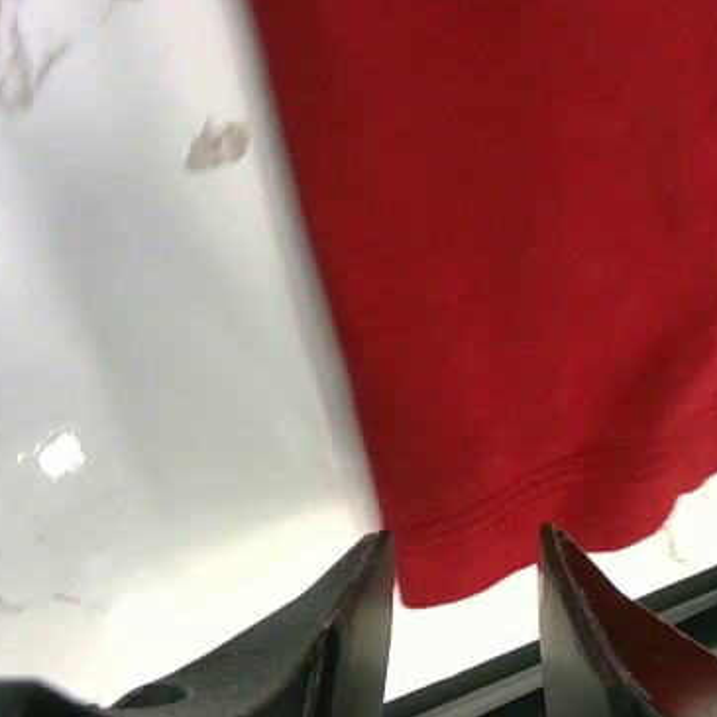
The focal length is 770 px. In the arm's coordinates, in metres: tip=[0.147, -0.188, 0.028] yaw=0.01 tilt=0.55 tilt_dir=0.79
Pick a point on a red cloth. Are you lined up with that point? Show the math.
Red cloth: pixel (651, 234)
Where the gripper would land: (420, 497)
Gap right in the picture ≈ 0.052 m
Gap up in the picture ≈ 0.052 m
Picture right, in the arm's axes = (cos(yaw), sin(yaw)) = (cos(0.01), sin(0.01)) = (1.000, 0.010)
Picture up, in the arm's axes = (-sin(yaw), cos(yaw)) = (-0.010, 1.000)
Move = gap right * picture right + gap up * picture up = 0.052 * (1.000, 0.010) + 0.052 * (-0.010, 1.000) = (0.051, 0.053) m
Goal = tip + move = (0.147, -0.188) + (0.051, 0.053) = (0.198, -0.135) m
Distance to move = sqrt(0.051^2 + 0.053^2) = 0.074 m
Lined up (within 0.02 m)? 0.074 >= 0.02, so no
